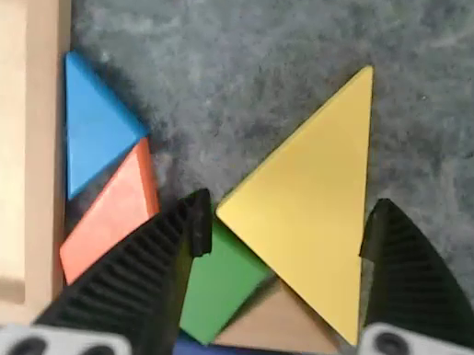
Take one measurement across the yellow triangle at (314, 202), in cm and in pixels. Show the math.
Physical size ≈ 4.5 cm
Endpoints: (226, 197), (363, 205)
Apparent size = sqrt((363 - 226)^2 + (205 - 197)^2) = 137 px
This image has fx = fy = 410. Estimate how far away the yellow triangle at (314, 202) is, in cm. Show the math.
Depth = focal length * physical size / apparent size = 410 * 4.5 / 137 = 13.5 cm
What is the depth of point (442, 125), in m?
0.140
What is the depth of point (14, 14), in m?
0.131
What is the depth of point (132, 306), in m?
0.083
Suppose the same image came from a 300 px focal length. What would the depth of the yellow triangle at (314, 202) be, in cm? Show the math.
Depth = focal length * physical size / apparent size = 300 * 4.5 / 137 = 9.9 cm
